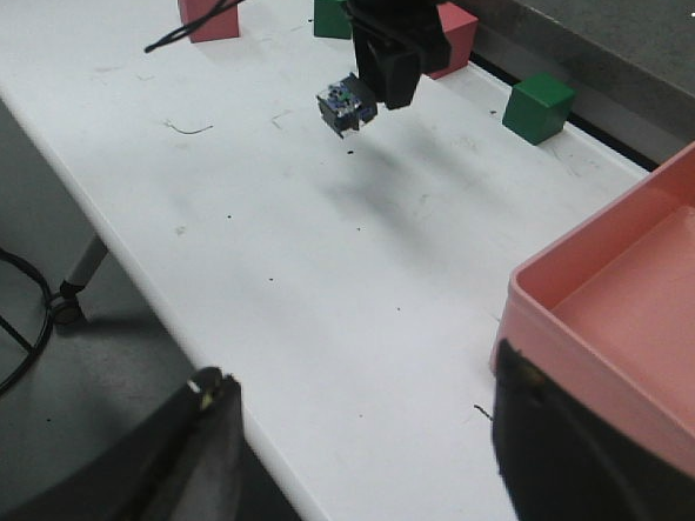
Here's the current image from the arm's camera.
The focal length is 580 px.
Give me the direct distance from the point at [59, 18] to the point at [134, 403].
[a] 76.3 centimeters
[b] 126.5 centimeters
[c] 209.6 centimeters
a
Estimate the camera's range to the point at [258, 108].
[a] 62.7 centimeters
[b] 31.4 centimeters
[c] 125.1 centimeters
a
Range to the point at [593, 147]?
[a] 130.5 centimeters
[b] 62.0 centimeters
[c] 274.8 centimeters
b
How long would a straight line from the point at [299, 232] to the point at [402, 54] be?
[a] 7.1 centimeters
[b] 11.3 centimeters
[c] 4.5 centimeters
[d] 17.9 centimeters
d
